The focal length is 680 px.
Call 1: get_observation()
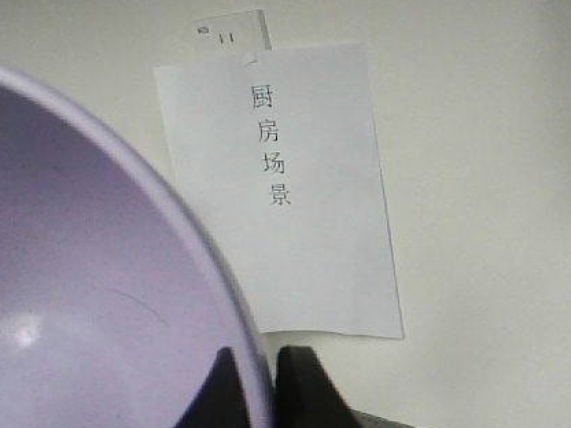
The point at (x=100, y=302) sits 14.8 cm from the camera.
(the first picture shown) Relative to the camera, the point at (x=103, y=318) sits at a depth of 14.9 cm.
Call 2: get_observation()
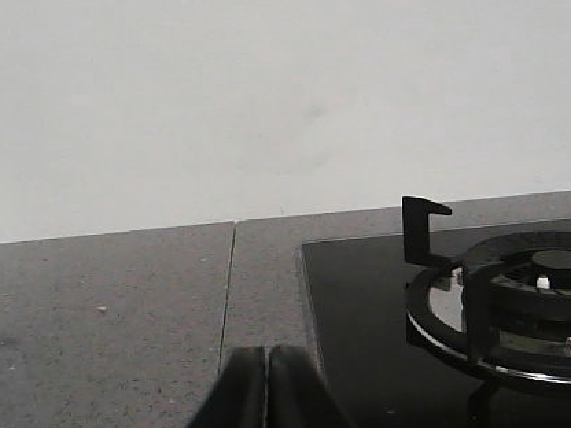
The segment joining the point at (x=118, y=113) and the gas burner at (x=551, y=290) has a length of 42.8 cm.
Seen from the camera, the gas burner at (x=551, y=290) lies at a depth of 36.0 cm.
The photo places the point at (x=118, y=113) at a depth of 64.1 cm.
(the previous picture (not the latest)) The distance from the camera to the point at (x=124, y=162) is 11.1 cm.
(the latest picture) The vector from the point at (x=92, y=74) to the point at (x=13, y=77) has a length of 7.3 cm.
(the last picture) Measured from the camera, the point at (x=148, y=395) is 34.0 cm away.
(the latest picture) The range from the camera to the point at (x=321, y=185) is 66.3 cm.
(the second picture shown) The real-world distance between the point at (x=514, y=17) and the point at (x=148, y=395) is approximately 47.8 cm.
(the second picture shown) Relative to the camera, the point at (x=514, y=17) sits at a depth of 62.7 cm.
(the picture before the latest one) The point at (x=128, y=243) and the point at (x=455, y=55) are 45.2 cm apart.
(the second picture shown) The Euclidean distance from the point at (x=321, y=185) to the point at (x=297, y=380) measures 56.5 cm.
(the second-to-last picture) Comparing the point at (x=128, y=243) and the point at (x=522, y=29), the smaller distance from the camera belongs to the point at (x=128, y=243).
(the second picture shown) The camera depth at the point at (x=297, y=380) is 10.1 cm.
